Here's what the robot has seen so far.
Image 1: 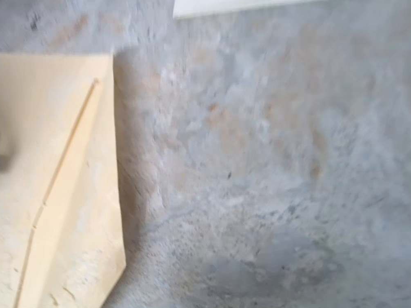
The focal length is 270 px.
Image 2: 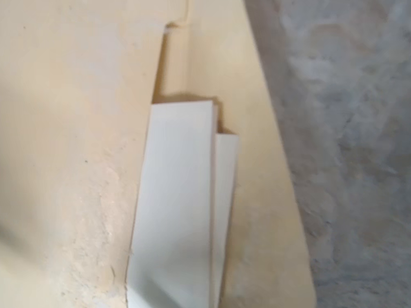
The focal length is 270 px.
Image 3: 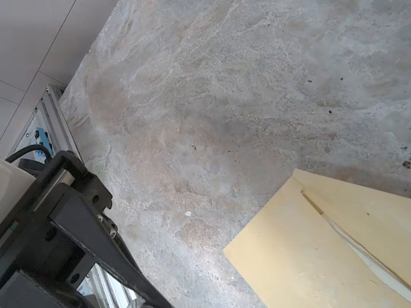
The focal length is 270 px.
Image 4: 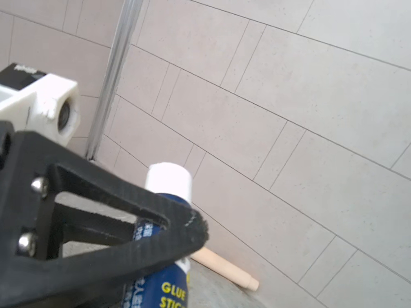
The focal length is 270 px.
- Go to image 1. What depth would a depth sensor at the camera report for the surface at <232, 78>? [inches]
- Roughly 6 inches.
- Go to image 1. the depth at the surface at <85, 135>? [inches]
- Roughly 6 inches.
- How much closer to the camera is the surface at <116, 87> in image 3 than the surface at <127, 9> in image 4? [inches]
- 9 inches.
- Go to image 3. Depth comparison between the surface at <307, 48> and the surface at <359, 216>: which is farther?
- The surface at <307, 48>.
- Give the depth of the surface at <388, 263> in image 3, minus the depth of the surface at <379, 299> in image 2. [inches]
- 6 inches.
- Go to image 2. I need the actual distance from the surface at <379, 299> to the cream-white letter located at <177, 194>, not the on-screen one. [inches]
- Roughly 3 inches.
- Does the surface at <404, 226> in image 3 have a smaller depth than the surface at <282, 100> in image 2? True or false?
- False.
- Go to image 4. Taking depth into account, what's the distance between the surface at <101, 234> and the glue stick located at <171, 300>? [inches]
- Roughly 2 inches.
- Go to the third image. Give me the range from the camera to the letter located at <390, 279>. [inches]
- Roughly 10 inches.
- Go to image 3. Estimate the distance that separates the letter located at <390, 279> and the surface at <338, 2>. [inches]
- Roughly 10 inches.
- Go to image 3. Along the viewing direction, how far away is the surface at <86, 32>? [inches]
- Roughly 24 inches.
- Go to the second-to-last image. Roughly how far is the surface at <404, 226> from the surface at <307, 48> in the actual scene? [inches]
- Roughly 7 inches.
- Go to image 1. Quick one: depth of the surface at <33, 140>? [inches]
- Roughly 6 inches.
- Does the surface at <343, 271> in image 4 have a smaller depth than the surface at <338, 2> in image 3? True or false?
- False.
